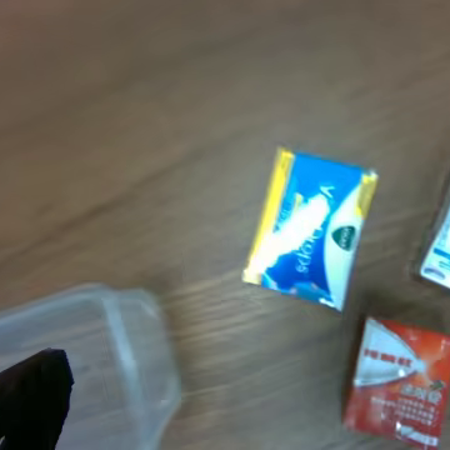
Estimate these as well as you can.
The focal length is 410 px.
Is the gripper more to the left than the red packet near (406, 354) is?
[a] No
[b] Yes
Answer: b
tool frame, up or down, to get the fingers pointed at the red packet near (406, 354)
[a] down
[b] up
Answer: a
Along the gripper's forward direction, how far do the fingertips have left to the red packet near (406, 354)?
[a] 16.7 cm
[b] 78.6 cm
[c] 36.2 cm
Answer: a
